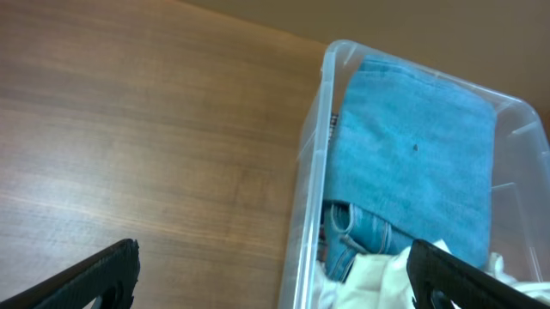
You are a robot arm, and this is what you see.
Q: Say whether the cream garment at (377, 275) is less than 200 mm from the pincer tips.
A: yes
